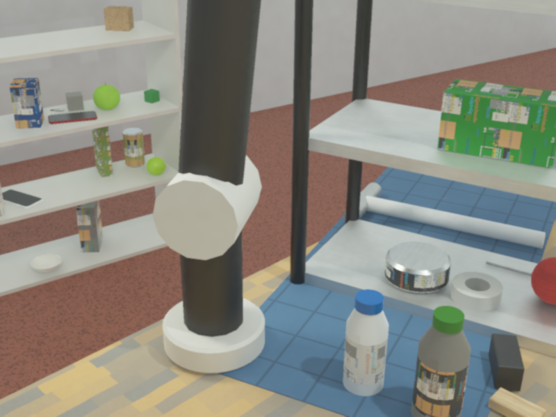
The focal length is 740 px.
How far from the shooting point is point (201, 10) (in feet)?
2.224

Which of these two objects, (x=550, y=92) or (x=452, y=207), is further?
(x=452, y=207)

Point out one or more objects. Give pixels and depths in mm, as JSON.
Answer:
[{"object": "hammer", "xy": [446, 219], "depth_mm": 1141}, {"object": "block", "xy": [506, 362], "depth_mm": 805}, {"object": "bottle", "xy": [365, 345], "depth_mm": 773}]

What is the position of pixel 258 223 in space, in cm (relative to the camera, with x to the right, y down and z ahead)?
(-7.0, 5.4, 268.3)

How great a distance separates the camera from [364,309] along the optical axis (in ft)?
2.506

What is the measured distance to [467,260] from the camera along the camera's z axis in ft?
3.392

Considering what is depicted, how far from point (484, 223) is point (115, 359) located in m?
0.586

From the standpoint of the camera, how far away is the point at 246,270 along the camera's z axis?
2385 mm

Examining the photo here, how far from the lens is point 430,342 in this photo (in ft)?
2.382

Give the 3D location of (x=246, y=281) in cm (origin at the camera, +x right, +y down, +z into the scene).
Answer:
(-4.4, 10.0, 101.5)

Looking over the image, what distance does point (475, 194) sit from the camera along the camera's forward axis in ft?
4.169

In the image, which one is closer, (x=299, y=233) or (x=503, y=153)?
(x=503, y=153)

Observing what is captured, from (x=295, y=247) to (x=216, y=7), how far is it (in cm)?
39.5

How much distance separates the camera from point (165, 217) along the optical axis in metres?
0.764

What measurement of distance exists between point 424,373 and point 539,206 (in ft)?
1.961

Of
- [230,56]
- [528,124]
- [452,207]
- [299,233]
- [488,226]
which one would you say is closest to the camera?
[230,56]

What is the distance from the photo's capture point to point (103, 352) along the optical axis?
0.870 m

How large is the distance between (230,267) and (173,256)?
5.519 feet
